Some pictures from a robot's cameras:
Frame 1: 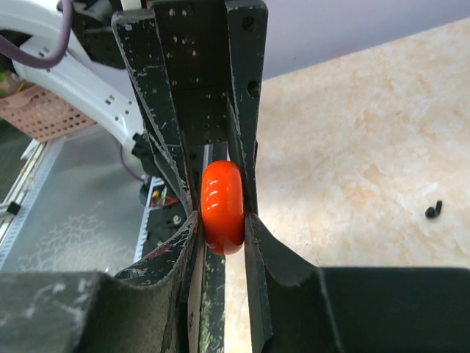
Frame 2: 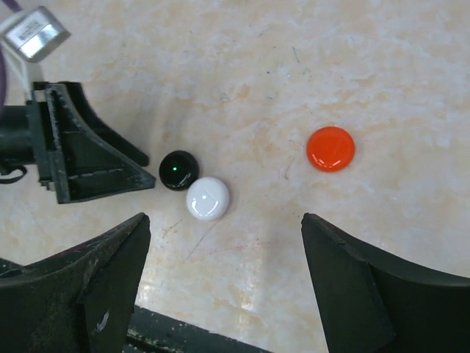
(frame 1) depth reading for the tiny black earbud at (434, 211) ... 14.5 in.
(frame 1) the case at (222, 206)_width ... 0.8 in.
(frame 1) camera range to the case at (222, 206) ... 5.1 in.
